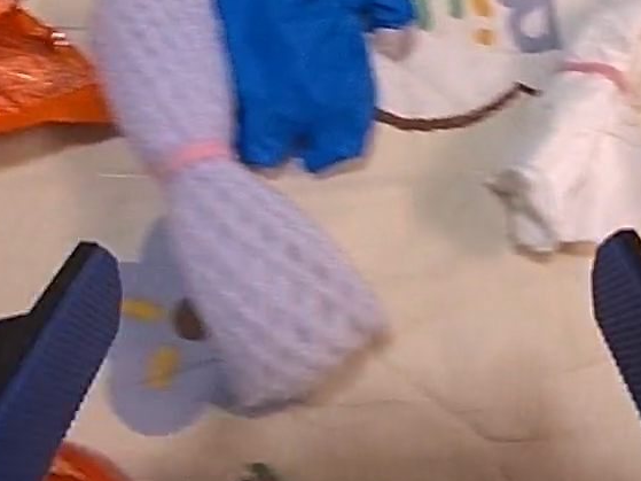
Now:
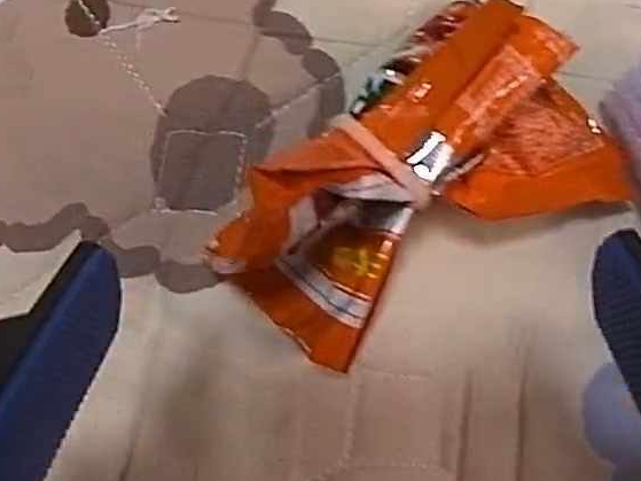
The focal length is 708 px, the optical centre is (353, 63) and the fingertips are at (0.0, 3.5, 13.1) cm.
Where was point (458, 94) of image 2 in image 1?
out of view
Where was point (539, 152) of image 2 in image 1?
[21, 89]
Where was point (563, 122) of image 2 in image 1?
[49, 64]
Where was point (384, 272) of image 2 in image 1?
out of view
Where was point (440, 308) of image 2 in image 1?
out of view
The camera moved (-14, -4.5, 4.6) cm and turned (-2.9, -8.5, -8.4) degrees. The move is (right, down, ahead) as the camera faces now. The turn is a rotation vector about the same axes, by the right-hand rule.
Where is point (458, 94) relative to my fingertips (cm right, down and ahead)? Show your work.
In image 1: out of view, so can't triangulate
Depth by eye ≈ 17.9 cm
Right of the camera = (x − centre x) × depth / focal length = (458 − 353) × 17.9 / 708 = 2.7 cm
Down from the camera = (y − centre y) × depth / focal length = (94 − 63) × 17.9 / 708 = 0.8 cm
Offset = (right, down, depth) − fingertips = (2.7, 0.8, 17.9) − (0.0, 3.5, 13.1) = (2.7, -2.7, 4.8) cm
Between the fingers? no
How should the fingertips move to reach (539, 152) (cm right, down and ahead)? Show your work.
In image 1: (21, 89)
Lens distortion: too large to triangulate
Depth by eye ≈ 20.2 cm
Right of the camera ≈ 5.5 cm
Down from the camera ≈ 2.6 cm
Offset = (right, down, depth) − fingertips = (5.5, 2.6, 20.2) − (0.0, 3.5, 13.1) = (5.5, -0.9, 7.1) cm
Between the fingers? no
